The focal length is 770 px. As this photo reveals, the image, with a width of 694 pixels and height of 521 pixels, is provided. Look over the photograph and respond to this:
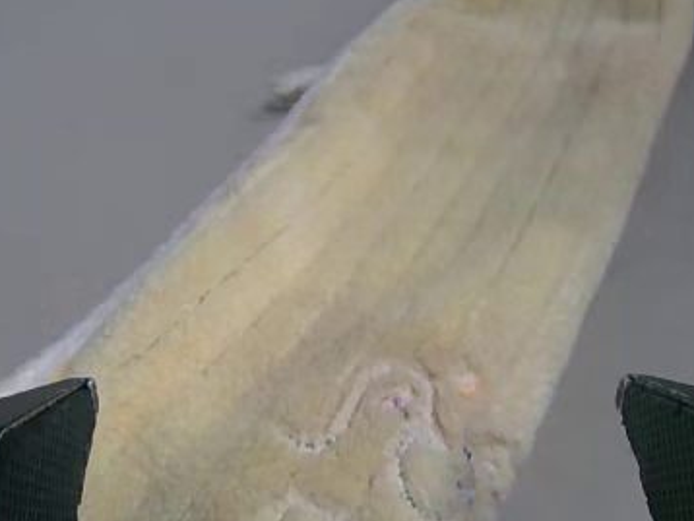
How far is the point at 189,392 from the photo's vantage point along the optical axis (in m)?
0.153

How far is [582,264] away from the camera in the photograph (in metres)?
0.196

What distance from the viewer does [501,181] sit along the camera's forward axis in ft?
0.721

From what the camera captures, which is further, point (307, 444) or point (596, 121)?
point (596, 121)

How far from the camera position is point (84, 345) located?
16.9 cm

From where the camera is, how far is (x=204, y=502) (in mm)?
131

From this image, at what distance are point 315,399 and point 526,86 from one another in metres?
0.146

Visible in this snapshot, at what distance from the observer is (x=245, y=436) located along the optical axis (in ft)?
0.473

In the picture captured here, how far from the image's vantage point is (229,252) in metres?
0.188

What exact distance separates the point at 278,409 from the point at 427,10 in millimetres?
181

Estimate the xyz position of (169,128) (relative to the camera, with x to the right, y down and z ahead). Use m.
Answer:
(-0.062, -0.046, 0.268)

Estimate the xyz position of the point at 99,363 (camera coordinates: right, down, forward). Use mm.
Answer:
(-53, 22, 158)

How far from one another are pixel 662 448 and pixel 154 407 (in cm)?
9.4

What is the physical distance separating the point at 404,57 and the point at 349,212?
7.7 cm

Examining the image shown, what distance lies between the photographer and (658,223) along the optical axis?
0.216m

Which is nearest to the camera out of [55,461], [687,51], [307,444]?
[55,461]

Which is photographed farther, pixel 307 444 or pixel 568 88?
pixel 568 88

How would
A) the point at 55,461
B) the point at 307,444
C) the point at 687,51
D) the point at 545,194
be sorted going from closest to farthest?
the point at 55,461, the point at 307,444, the point at 545,194, the point at 687,51

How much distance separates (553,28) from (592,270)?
4.64 inches

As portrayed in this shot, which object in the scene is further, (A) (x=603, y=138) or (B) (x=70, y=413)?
(A) (x=603, y=138)

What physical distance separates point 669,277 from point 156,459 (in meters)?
0.135

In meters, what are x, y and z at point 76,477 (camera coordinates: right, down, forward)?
(-0.034, 0.027, 0.092)

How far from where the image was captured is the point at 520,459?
146mm
